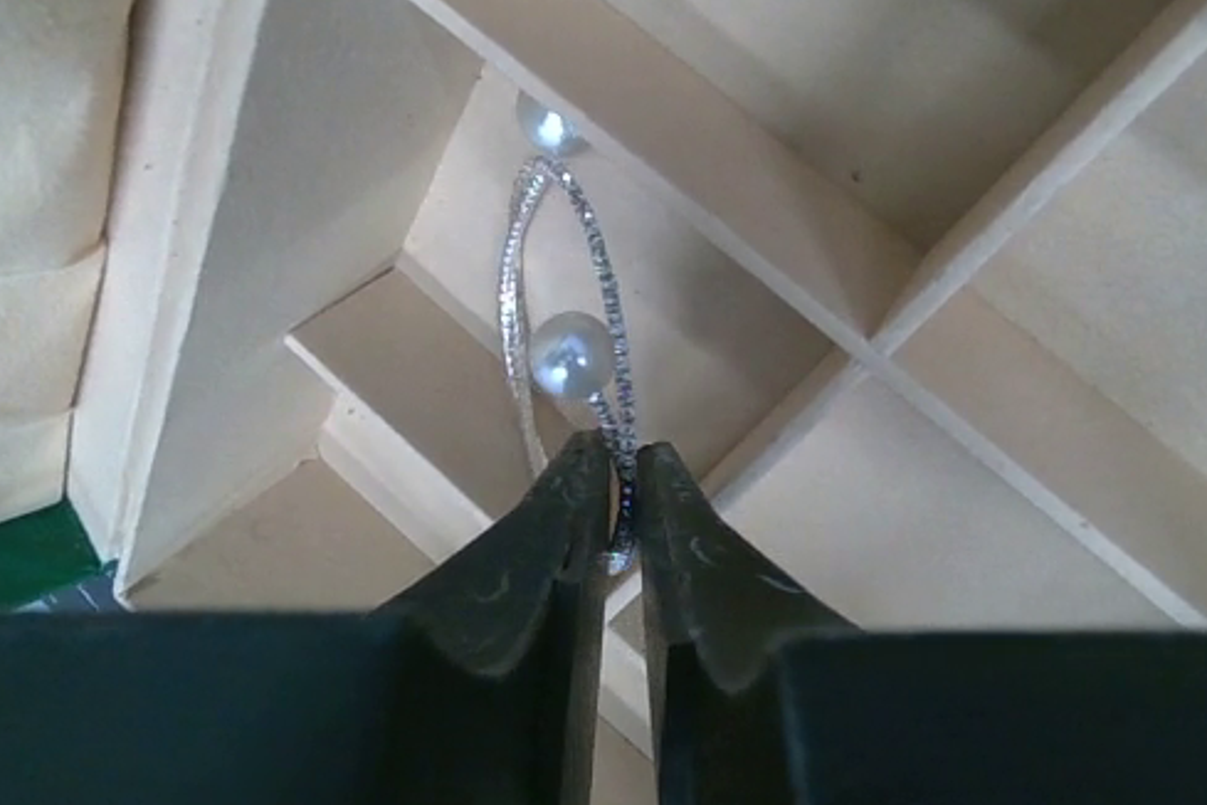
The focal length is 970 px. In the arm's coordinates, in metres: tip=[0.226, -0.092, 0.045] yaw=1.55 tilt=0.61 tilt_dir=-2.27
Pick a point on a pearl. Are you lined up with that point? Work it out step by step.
Pearl: pixel (573, 351)
Where the gripper would land if it went straight down: (707, 358)
Offset right in the image ≈ -0.025 m
Offset up in the image ≈ -0.003 m
Image right, in the arm's axes = (cos(yaw), sin(yaw)) = (cos(1.55), sin(1.55)) = (0.021, 1.000)
Image up, in the arm's axes = (-sin(yaw), cos(yaw)) = (-1.000, 0.021)
Move = offset right × image right + offset up × image up = -0.025 × (0.021, 1.000) + (-0.003) × (-1.000, 0.021) = (0.002, -0.025) m
Goal = tip + move = (0.226, -0.092) + (0.002, -0.025) = (0.228, -0.117) m
Distance to move = √(0.002² + (-0.025)²) = 0.025 m
Lined up (within 0.02 m)? 0.025 ≥ 0.02, so no
